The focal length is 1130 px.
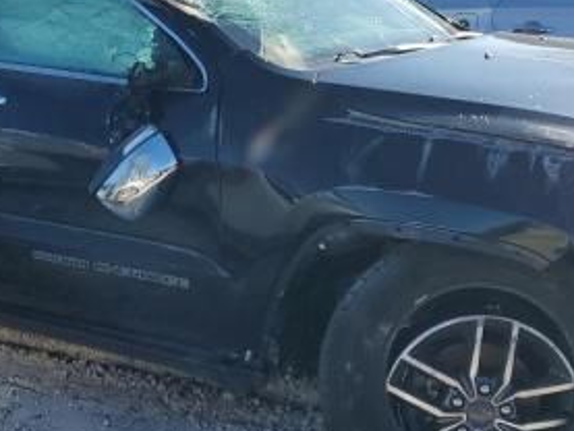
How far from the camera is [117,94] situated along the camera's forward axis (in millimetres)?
3513

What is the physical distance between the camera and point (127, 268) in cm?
351

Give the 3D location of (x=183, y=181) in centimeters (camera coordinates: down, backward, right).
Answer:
(-10, -338, -31)

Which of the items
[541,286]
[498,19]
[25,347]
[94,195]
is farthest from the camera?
[498,19]

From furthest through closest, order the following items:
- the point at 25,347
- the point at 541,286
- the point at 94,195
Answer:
the point at 25,347, the point at 94,195, the point at 541,286

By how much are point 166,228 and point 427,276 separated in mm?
842

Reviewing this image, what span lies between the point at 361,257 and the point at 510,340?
0.49 metres

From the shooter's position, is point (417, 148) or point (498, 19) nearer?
point (417, 148)

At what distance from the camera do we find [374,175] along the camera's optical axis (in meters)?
3.10

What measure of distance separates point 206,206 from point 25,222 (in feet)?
2.34

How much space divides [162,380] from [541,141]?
6.27 feet

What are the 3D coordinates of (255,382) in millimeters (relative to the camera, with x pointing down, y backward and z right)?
(504, -3431, -95)

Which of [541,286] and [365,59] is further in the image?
[365,59]

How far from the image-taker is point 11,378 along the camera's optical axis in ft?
14.4

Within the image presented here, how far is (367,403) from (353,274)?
1.28 feet

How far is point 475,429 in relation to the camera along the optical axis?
3121 mm

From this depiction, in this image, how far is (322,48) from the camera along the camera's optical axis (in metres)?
3.65

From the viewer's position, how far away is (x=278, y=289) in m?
3.29

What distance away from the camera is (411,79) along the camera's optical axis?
11.0 feet

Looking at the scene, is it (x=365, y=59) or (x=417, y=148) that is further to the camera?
(x=365, y=59)

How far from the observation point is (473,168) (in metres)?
3.00

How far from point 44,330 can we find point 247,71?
1.19 metres

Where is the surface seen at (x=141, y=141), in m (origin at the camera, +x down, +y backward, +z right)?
(-0.22, -3.42, -0.44)
